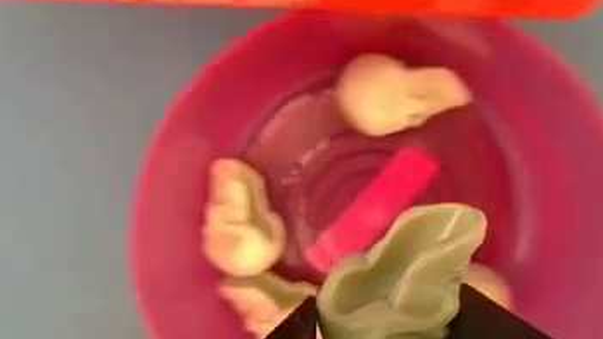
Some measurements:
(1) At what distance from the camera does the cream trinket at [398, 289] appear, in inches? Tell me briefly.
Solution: Along the camera's viewing axis, the cream trinket at [398, 289] is 3.4 inches out.
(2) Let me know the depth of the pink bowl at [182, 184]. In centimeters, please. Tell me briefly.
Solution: The estimated depth of the pink bowl at [182, 184] from the camera is 17.3 centimeters.
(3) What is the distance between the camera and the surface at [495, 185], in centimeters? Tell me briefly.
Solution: The surface at [495, 185] has a depth from the camera of 16.7 centimeters.
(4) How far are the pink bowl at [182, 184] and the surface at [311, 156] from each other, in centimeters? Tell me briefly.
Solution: The estimated distance from the surface at [311, 156] to the pink bowl at [182, 184] is 4.1 centimeters.
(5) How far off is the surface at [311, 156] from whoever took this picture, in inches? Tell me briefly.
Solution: The surface at [311, 156] is at a depth of 6.6 inches.
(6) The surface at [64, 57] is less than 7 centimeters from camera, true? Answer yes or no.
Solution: no
